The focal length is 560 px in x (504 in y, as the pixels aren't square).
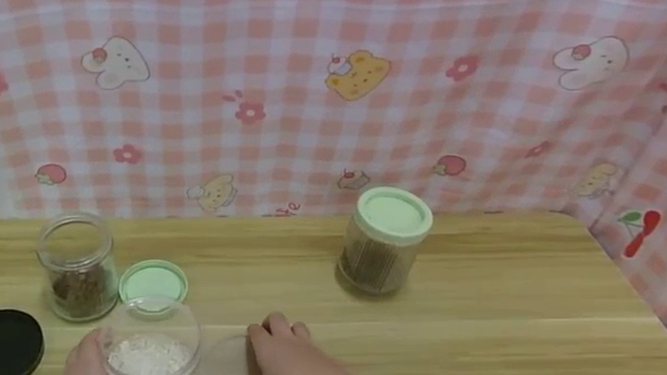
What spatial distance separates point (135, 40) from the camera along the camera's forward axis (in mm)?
520

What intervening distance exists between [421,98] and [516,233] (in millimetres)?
288

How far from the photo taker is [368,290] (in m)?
0.68

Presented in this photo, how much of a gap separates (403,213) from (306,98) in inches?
6.78

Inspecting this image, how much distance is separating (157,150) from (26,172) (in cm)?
16.9

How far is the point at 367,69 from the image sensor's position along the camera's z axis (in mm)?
597

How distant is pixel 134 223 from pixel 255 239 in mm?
161

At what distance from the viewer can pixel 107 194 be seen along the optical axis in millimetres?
679

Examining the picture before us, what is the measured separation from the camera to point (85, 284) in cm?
60.1

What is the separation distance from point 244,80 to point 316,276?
28.7 cm

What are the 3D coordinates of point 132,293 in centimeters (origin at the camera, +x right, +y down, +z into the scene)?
(-22.5, 13.6, 61.4)

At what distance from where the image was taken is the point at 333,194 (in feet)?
2.50

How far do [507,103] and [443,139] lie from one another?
82mm

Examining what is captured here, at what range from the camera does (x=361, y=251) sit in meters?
0.65

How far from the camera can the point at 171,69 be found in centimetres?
55.5

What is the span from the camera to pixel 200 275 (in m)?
0.66

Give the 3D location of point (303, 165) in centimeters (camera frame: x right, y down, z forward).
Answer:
(-3.7, -3.1, 70.8)

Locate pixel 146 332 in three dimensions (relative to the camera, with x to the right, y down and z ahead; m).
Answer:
(-0.202, 0.177, 0.597)
